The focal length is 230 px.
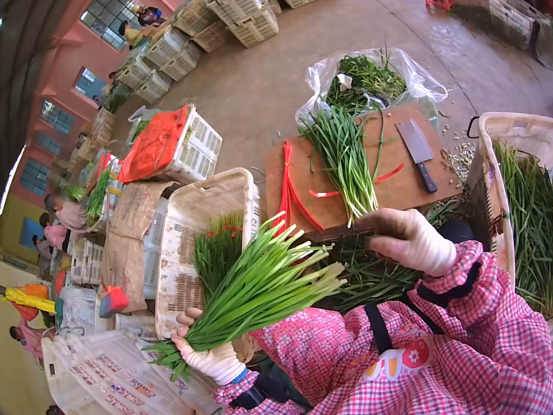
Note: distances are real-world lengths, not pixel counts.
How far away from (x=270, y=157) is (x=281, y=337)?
631 millimetres

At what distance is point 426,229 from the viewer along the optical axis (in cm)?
23.4

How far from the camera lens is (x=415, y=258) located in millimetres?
239

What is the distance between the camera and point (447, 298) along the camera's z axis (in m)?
0.28

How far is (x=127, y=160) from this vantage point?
1559 millimetres

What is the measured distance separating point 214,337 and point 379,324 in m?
0.36

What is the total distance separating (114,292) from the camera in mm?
992

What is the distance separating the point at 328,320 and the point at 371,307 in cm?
12.2

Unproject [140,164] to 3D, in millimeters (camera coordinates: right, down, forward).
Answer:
(-890, -279, 1274)

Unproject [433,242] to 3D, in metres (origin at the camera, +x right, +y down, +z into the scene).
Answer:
(0.195, 0.043, 0.230)

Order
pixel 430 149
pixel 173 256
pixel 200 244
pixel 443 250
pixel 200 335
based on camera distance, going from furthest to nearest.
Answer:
pixel 200 244 > pixel 173 256 > pixel 430 149 > pixel 200 335 > pixel 443 250

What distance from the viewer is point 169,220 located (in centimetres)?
99.1

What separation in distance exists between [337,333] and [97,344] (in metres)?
1.11

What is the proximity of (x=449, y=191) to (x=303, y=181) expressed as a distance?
18.71 inches

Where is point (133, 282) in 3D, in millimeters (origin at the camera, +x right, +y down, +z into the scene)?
(-791, 419, 1025)

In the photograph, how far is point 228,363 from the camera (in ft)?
1.01

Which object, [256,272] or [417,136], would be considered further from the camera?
[417,136]

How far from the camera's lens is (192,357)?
31.1 centimetres

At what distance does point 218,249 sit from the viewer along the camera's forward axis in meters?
1.03

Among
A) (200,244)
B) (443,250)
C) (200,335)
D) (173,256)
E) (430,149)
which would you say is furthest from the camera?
(200,244)

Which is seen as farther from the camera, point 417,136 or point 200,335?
point 417,136

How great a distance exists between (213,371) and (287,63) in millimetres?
2116
